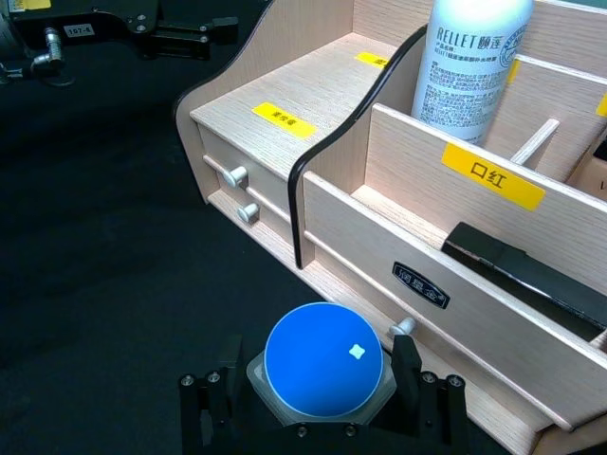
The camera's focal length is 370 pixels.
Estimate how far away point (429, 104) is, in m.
0.199
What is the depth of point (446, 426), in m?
0.119
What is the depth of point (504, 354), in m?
0.160
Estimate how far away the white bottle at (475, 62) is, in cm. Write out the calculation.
True span ≈ 4.1 cm
Opposite edges: (426, 45), (507, 73)
Span in the image = √((507 − 426)² + (73 − 45)²) = 86 px
Distance from the camera = focal length × true span ÷ span in the image = 370 × 4.1 ÷ 86 = 17.6 cm
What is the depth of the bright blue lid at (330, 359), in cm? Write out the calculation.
True span ≈ 5.3 cm
Opposite edges: (265, 359), (382, 359)
Span in the image = 382 − 265 = 117 px
Distance from the camera = focal length × true span ÷ span in the image = 370 × 5.3 ÷ 117 = 16.8 cm
